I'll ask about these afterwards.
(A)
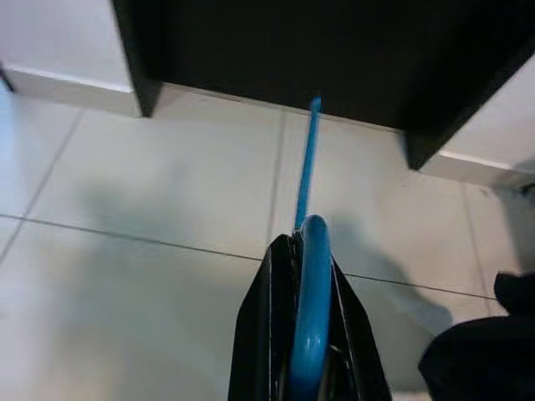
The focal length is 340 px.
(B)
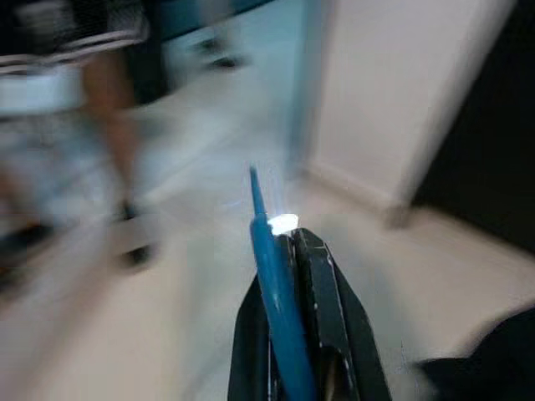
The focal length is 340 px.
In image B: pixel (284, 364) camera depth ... 6.4 centimeters
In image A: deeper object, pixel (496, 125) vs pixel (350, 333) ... Pixel (496, 125)
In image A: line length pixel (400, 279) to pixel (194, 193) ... 57.0 centimeters
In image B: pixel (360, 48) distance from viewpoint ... 83.7 centimeters
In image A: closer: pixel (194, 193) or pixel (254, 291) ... Pixel (254, 291)
